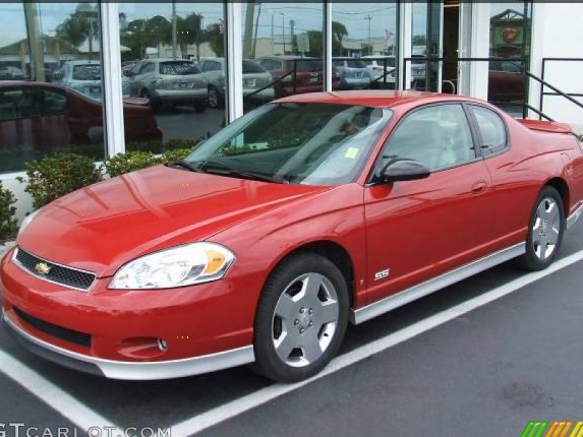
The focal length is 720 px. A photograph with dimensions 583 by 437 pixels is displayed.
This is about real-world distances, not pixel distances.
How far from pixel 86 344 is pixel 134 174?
5.72 ft

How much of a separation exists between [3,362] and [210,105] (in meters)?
5.40

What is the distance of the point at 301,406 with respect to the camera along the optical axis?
3.73 meters

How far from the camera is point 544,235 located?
594cm

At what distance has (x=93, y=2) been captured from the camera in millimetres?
7806

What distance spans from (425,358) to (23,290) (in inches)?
92.4

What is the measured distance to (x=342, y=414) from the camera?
365cm

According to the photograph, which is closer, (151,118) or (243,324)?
(243,324)

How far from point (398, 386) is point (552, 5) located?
11.8 metres

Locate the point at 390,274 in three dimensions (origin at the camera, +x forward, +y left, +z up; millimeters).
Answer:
(4424, -612, -350)

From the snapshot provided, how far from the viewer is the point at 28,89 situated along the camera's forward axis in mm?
7447

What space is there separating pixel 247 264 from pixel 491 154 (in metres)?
2.55

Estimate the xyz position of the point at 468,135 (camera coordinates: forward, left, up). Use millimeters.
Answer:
(5273, -1307, 612)

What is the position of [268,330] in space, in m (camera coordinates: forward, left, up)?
(3.71, 0.12, -0.58)

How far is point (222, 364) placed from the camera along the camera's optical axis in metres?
3.60

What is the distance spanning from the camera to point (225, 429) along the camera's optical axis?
352 centimetres

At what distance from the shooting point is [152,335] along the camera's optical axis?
3411 millimetres

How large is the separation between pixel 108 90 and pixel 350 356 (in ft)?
16.1

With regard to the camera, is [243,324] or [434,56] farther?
[434,56]

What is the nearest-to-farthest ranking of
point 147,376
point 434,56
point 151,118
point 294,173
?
point 147,376
point 294,173
point 151,118
point 434,56

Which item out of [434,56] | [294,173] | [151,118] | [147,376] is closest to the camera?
[147,376]

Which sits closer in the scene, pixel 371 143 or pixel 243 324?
pixel 243 324

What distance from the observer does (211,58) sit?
9.01m
